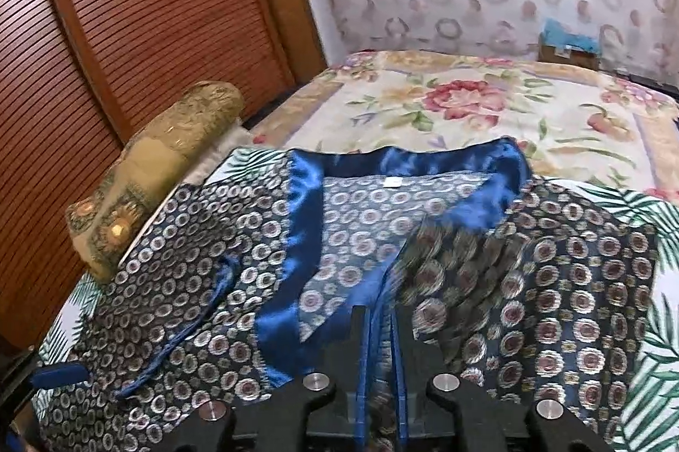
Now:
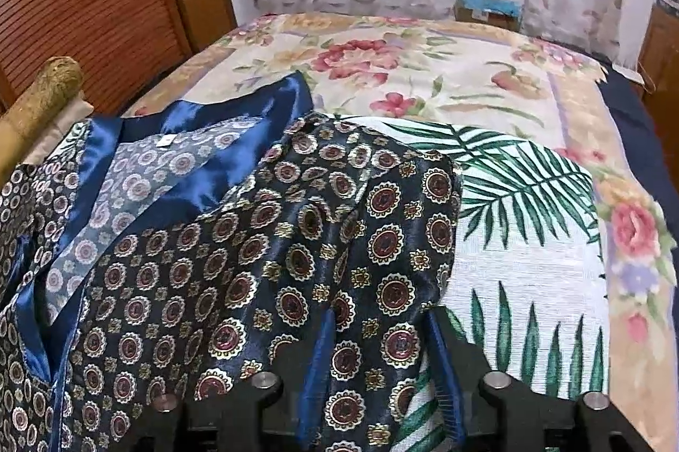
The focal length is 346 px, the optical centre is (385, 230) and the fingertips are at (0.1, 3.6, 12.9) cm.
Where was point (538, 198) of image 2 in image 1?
[674, 242]
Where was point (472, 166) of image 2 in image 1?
[635, 220]
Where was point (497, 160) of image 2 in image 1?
[648, 215]
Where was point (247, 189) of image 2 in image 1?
[508, 232]
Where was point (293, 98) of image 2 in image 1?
[518, 163]
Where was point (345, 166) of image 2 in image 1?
[566, 220]
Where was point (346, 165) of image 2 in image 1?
[566, 218]
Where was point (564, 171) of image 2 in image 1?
out of view
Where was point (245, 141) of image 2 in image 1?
[490, 194]
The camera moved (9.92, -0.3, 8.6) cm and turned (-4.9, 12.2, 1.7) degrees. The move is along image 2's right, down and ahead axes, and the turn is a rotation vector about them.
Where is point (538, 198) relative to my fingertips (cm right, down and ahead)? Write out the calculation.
In image 1: (674, 242)
Lens distortion: too large to triangulate
Depth by eye ~ 15.1 cm
Right of the camera ~ 7.2 cm
Down from the camera ~ -1.5 cm
From the fingertips = (right, down, depth) - fingertips = (7.2, -1.5, 15.1) - (0.1, 3.6, 12.9) = (7.1, -5.1, 2.2) cm
Would closing now pinch that exact spot? no
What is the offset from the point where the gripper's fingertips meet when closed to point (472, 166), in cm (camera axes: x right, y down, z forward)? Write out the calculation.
In image 1: (635, 220)
Lens distortion: too large to triangulate
Depth by eye ~ 16.3 cm
Right of the camera = (x - centre x) * depth / focal length = (472 - 385) * 16.3 / 346 = 4.1 cm
Down from the camera = (y - centre y) * depth / focal length = (166 - 230) * 16.3 / 346 = -3.0 cm
From the fingertips = (right, down, depth) - fingertips = (4.1, -3.0, 16.3) - (0.1, 3.6, 12.9) = (4.0, -6.6, 3.4) cm
Would closing now pinch that exact spot? no
